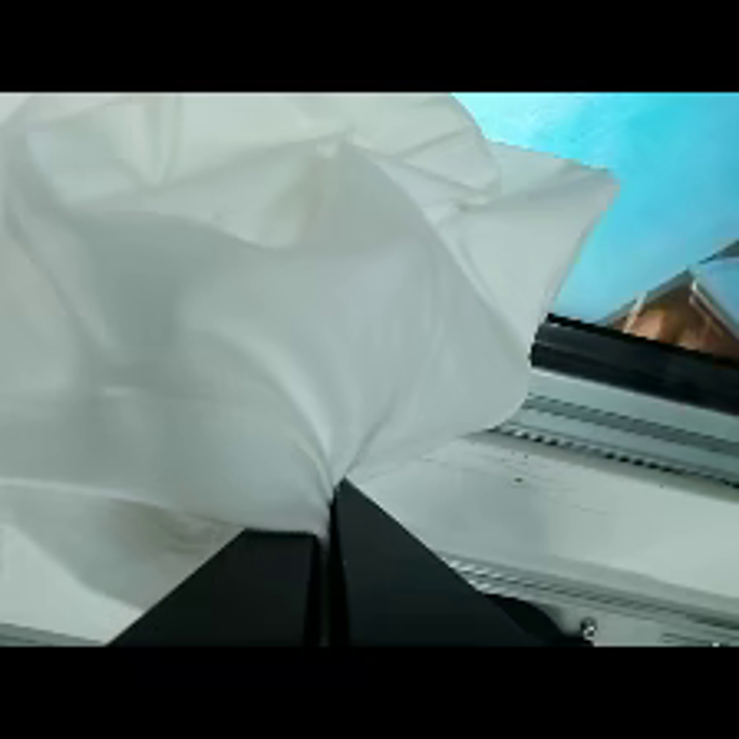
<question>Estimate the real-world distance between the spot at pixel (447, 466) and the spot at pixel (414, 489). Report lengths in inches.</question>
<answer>0.9 inches.</answer>
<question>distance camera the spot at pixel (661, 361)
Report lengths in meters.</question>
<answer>0.352 meters.</answer>
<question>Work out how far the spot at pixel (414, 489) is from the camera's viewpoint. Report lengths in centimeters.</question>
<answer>40.6 centimeters.</answer>
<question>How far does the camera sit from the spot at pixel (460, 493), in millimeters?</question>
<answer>406 millimeters.</answer>
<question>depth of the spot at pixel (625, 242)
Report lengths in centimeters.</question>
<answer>33.0 centimeters.</answer>
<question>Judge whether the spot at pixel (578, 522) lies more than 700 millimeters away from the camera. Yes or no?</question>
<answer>No.</answer>
